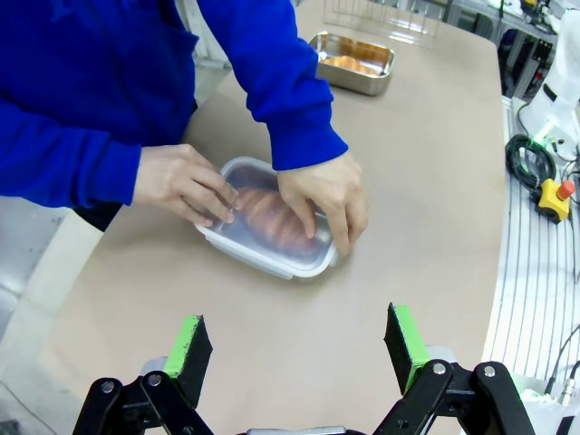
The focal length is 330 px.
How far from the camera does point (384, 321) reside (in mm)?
406

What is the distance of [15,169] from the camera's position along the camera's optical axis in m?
0.299

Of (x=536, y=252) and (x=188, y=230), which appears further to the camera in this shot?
(x=536, y=252)

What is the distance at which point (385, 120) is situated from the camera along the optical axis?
579mm

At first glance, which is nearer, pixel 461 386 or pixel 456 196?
pixel 461 386

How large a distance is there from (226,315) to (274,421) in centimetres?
15.1

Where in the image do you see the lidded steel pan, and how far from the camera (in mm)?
(269,231), 430 mm

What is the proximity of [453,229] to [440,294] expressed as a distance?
0.111m

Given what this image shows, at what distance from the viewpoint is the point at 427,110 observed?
596mm

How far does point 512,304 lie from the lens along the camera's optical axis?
535 millimetres

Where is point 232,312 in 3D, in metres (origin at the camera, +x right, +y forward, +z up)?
(-0.075, 0.417, -0.118)

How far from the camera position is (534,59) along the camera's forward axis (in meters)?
1.202

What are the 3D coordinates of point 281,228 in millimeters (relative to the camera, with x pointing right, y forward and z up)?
(-11, 430, -8)

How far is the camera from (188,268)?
44.8cm

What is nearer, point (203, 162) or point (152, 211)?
point (203, 162)

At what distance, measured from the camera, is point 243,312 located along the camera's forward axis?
0.417 metres

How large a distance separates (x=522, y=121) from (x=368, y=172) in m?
0.604

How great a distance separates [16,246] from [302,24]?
1.902 m
